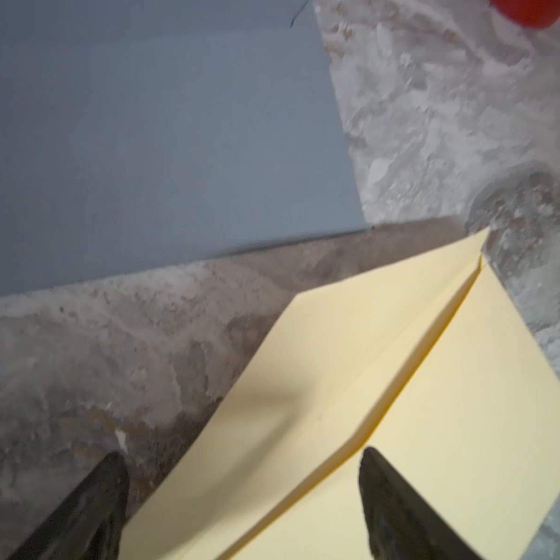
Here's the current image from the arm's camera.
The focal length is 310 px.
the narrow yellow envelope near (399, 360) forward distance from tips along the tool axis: 1.9 in
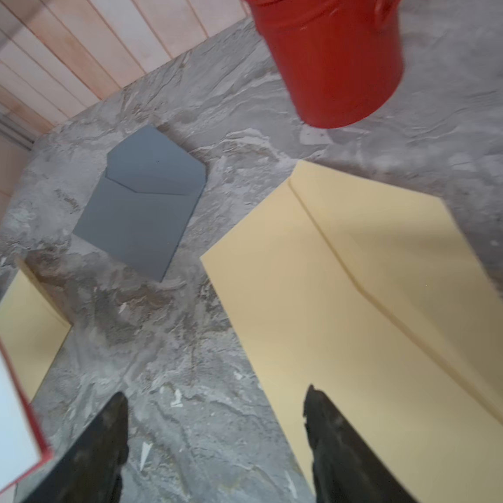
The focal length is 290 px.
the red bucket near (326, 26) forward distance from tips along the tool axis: 6.4 in
